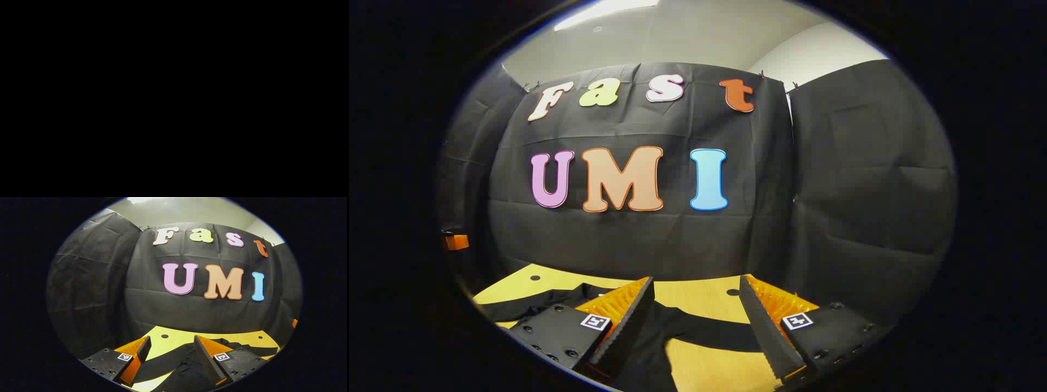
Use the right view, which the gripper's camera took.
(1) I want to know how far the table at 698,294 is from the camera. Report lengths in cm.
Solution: About 61.4 cm.
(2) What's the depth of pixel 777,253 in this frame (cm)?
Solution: About 88.3 cm.
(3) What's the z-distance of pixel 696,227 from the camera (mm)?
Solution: About 767 mm.
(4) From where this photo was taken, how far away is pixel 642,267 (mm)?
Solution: About 736 mm.
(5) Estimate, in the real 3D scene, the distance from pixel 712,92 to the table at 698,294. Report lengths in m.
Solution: About 1.087 m.
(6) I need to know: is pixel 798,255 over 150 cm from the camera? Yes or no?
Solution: No.
